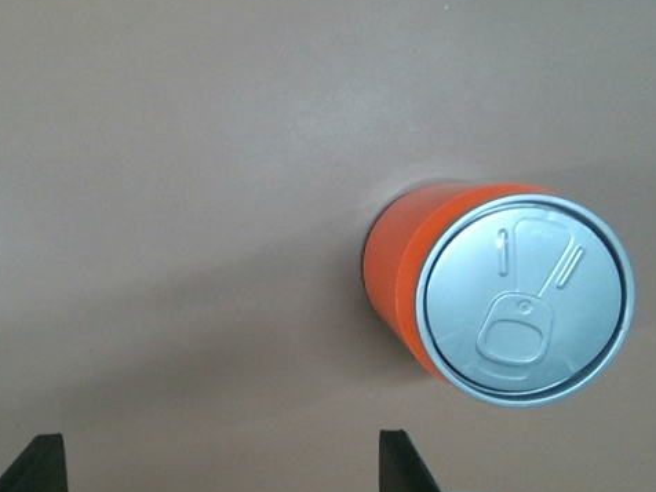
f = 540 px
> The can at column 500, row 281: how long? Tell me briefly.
About 238 millimeters.
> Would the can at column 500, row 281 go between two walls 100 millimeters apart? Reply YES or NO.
NO
